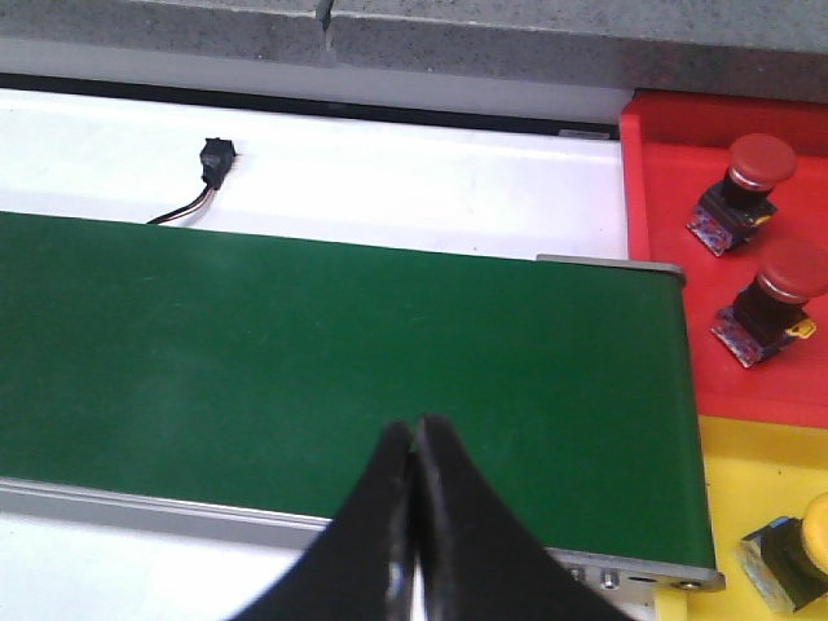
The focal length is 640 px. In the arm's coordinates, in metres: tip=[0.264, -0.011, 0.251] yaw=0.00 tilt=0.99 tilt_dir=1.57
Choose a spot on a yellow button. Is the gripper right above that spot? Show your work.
Yellow button: pixel (815, 523)
Spot straight below the gripper: below the picture
Gap right in the picture ≈ 0.160 m
Gap up in the picture ≈ 0.037 m
Picture right, in the arm's axes = (cos(yaw), sin(yaw)) = (cos(0.00), sin(0.00)) = (1.000, 0.000)
Picture up, in the arm's axes = (-sin(yaw), cos(yaw)) = (0.000, 1.000)
Move = gap right × picture right + gap up × picture up = 0.160 × (1.000, 0.000) + 0.037 × (0.000, 1.000) = (0.160, 0.037) m
Goal = tip + move = (0.264, -0.011) + (0.160, 0.037) = (0.424, 0.026) m
Distance to move = √(0.160² + 0.037²) = 0.164 m
Lined up (within 0.02 m)? 0.164 ≥ 0.02, so no
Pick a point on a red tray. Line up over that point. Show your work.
Red tray: pixel (677, 136)
Spot straight below the gripper: below the picture
Gap right in the picture ≈ 0.193 m
Gap up in the picture ≈ 0.335 m
Picture right, in the arm's axes = (cos(yaw), sin(yaw)) = (cos(0.00), sin(0.00)) = (1.000, 0.000)
Picture up, in the arm's axes = (-sin(yaw), cos(yaw)) = (0.000, 1.000)
Move = gap right × picture right + gap up × picture up = 0.193 × (1.000, 0.000) + 0.335 × (0.000, 1.000) = (0.193, 0.335) m
Goal = tip + move = (0.264, -0.011) + (0.193, 0.335) = (0.457, 0.324) m
Distance to move = √(0.193² + 0.335²) = 0.387 m
Lined up to begin with (within 0.02 m)? 0.387 ≥ 0.02, so no
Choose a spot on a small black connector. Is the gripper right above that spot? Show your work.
Small black connector: pixel (216, 155)
Spot straight below the gripper: below the picture
Gap right in the picture ≈ -0.148 m
Gap up in the picture ≈ 0.319 m
Picture right, in the arm's axes = (cos(yaw), sin(yaw)) = (cos(0.00), sin(0.00)) = (1.000, 0.000)
Picture up, in the arm's axes = (-sin(yaw), cos(yaw)) = (0.000, 1.000)
Move = gap right × picture right + gap up × picture up = -0.148 × (1.000, 0.000) + 0.319 × (0.000, 1.000) = (-0.148, 0.319) m
Goal = tip + move = (0.264, -0.011) + (-0.148, 0.319) = (0.116, 0.308) m
Distance to move = √((-0.148)² + 0.319²) = 0.352 m
Lined up (within 0.02 m)? 0.352 ≥ 0.02, so no
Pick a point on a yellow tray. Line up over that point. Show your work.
Yellow tray: pixel (766, 468)
Spot straight below the gripper: below the picture
Gap right in the picture ≈ 0.185 m
Gap up in the picture ≈ 0.087 m
Picture right, in the arm's axes = (cos(yaw), sin(yaw)) = (cos(0.00), sin(0.00)) = (1.000, 0.000)
Picture up, in the arm's axes = (-sin(yaw), cos(yaw)) = (0.000, 1.000)
Move = gap right × picture right + gap up × picture up = 0.185 × (1.000, 0.000) + 0.087 × (0.000, 1.000) = (0.185, 0.087) m
Goal = tip + move = (0.264, -0.011) + (0.185, 0.087) = (0.449, 0.076) m
Distance to move = √(0.185² + 0.087²) = 0.204 m
Lined up to begin with (within 0.02 m)? 0.204 ≥ 0.02, so no
